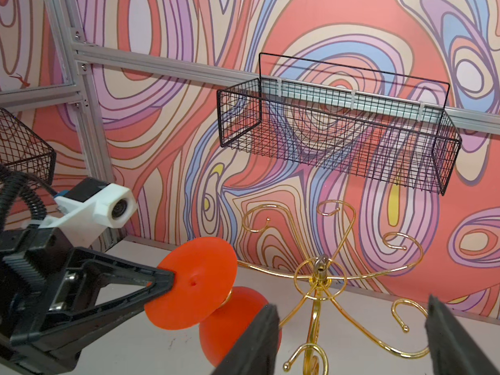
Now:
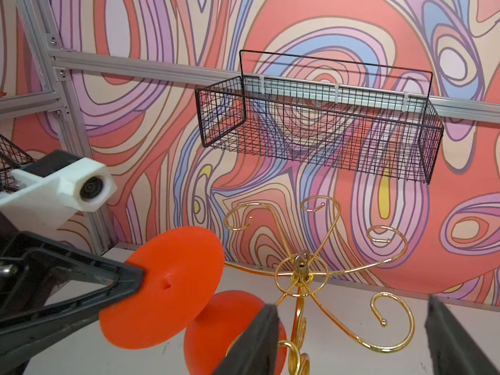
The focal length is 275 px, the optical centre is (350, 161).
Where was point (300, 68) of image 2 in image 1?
[317, 73]
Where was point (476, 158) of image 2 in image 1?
[488, 171]
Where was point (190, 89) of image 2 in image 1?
[207, 89]
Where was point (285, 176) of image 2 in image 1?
[296, 179]
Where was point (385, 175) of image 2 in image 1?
[395, 183]
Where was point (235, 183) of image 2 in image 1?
[246, 182]
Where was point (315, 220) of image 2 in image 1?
[324, 224]
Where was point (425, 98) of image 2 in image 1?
[441, 109]
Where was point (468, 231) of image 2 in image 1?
[476, 243]
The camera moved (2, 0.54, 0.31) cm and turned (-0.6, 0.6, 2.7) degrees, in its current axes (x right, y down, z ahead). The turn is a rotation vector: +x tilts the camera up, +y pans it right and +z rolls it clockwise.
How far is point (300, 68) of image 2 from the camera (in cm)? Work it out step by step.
Match in image 1: (317, 73)
Lens distortion: small, but non-square pixels can throw off triangulation
Estimated depth ~ 57.6 cm
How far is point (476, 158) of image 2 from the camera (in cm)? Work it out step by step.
Match in image 1: (488, 171)
Lens distortion: small
Corrected for the turn = (488, 171) rotated by (0.6, -0.6, -2.7) degrees = (485, 162)
Shift in x = 485 - 476 = 9 px, too small to triangulate
Estimated depth ~ 59.7 cm
